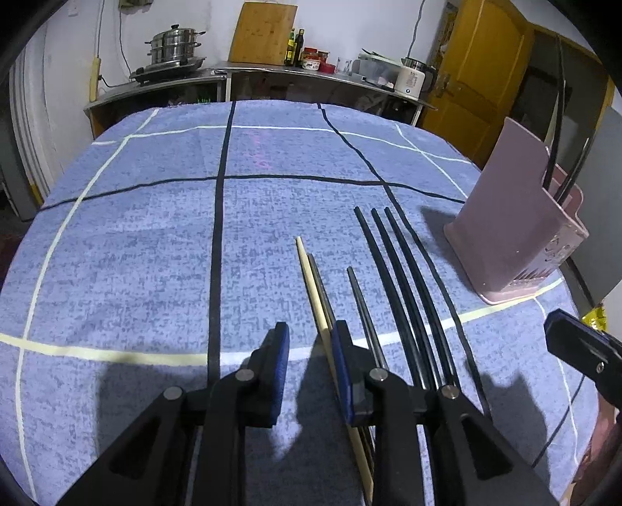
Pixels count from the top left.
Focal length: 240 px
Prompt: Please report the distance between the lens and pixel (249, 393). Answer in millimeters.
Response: It's about 71 mm away.

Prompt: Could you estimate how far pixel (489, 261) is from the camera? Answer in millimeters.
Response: Depth: 163 mm.

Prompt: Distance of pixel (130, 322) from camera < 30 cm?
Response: Yes.

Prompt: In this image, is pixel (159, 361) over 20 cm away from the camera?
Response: No.

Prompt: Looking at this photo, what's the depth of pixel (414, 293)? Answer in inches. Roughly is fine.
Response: 6 in.

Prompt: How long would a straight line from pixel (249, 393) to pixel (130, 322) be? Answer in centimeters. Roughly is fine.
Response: It comes to 9 cm.

